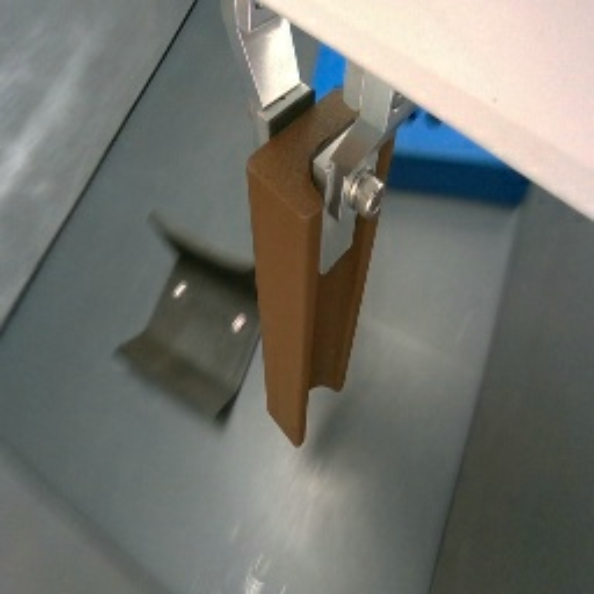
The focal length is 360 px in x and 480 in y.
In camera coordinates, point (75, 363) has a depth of 40 centimetres.
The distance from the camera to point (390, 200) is 40 centimetres.
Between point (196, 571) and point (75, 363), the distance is 22 centimetres.
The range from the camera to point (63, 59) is 46 centimetres.
